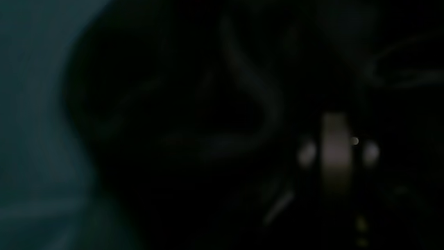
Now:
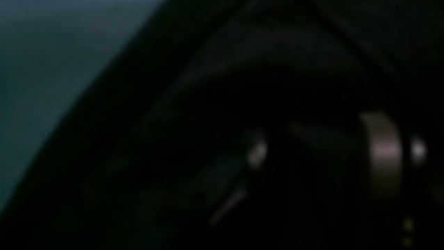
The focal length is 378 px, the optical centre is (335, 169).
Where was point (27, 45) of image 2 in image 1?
out of view
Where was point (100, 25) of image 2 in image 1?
out of view
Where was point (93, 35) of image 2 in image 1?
out of view
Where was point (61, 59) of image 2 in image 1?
out of view
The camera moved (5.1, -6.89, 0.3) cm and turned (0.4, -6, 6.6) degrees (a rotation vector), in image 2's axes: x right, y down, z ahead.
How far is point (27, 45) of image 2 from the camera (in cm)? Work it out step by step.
In image 1: out of view, so can't triangulate
Depth ≈ 12.5 cm
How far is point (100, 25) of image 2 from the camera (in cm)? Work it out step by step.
In image 1: out of view, so can't triangulate
Depth ≈ 12.8 cm
